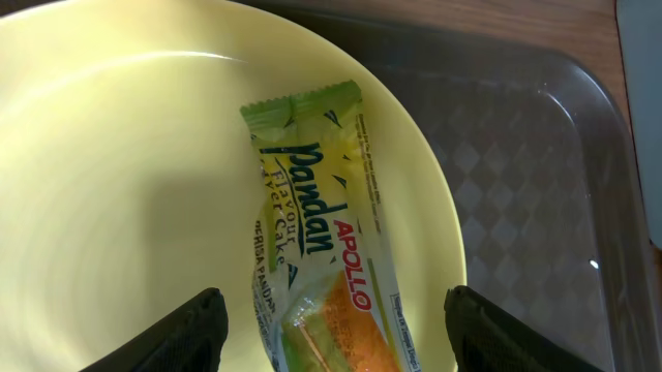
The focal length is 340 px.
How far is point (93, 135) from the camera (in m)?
0.11
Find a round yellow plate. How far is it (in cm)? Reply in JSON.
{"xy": [131, 73], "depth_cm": 11.2}
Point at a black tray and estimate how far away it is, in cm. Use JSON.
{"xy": [515, 114], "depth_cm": 17.1}
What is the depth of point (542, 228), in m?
0.17
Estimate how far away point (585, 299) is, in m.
0.17
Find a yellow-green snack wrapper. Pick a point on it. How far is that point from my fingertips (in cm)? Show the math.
Where the fingertips would meet: at (330, 305), depth ≈ 9.5 cm
Yellow-green snack wrapper: at (332, 323), depth ≈ 11.4 cm
Forward = object depth - fingertip depth = 11.4 - 9.5 = 1.9 cm
Right of the fingertips ≈ 0.1 cm
Down from the fingertips ≈ 1.3 cm
Total distance = sqrt(forward^2 + right^2 + down^2) = sqrt(1.9^2 + 0.1^2 + 1.3^2) = 2.3 cm
